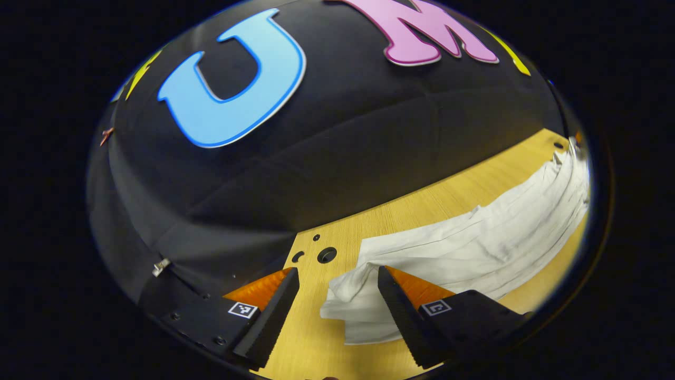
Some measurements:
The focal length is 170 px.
Q: How much further from the lens than the point at 348,158 is the point at 310,200? No need to be exact. Tell me briefly.
A: Close to 8 cm.
Q: Say how far the point at 296,198 is from the wooden table @ 412,211. No need to be exact. Tell me briefly.
A: Around 28 cm, point to point.
Q: Compute the depth of the wooden table @ 412,211 in camera coordinates. No need to be exact. Tell me briefly.
A: Roughly 37 cm.
Q: So how far away from us is the point at 296,198 in this picture? No need to be exact. Answer in a sentence.
A: Its depth is about 39 cm.
